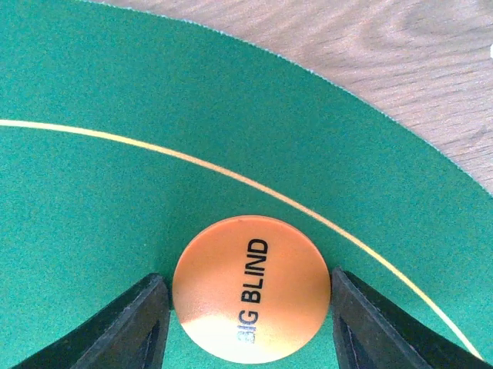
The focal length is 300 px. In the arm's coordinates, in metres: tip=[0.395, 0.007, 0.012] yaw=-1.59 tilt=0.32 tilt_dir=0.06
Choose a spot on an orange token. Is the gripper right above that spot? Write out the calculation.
Orange token: at (252, 280)
Going straight down, the gripper lands at: (249, 289)
Offset right in the picture ≈ 0.001 m
Offset up in the picture ≈ 0.005 m
Picture right, in the arm's axes = (cos(yaw), sin(yaw)) = (cos(-1.59), sin(-1.59)) = (-0.019, -1.000)
Picture up, in the arm's axes = (-sin(yaw), cos(yaw)) = (1.000, -0.019)
Move = offset right × picture right + offset up × picture up = 0.001 × (-0.019, -1.000) + 0.005 × (1.000, -0.019) = (0.005, -0.001) m
Target = tip + move = (0.395, 0.007) + (0.005, -0.001) = (0.400, 0.006) m
Distance to move = √(0.005² + (-0.001)²) = 0.005 m
Lined up (within 0.02 m)? 0.005 < 0.02, so yes
